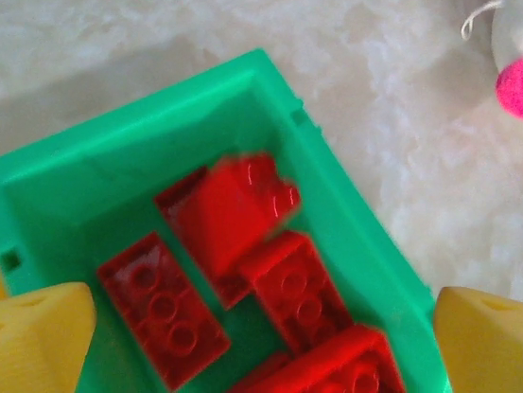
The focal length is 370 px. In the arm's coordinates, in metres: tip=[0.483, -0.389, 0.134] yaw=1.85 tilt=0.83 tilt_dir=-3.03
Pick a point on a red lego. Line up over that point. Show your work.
Red lego: at (175, 327)
Where the gripper would land: (229, 305)
Gap right in the picture ≈ -0.025 m
Gap up in the picture ≈ -0.010 m
Picture right, in the arm's axes = (cos(yaw), sin(yaw)) = (cos(1.85), sin(1.85)) = (-0.276, 0.961)
Picture up, in the arm's axes = (-sin(yaw), cos(yaw)) = (-0.961, -0.276)
Move = gap right * picture right + gap up * picture up = -0.025 * (-0.276, 0.961) + (-0.010) * (-0.961, -0.276) = (0.017, -0.021) m
Goal = tip + move = (0.483, -0.389) + (0.017, -0.021) = (0.500, -0.410) m
Distance to move = sqrt(0.017^2 + (-0.021)^2) = 0.027 m
Lined up to begin with (within 0.02 m)? 0.027 >= 0.02, so no
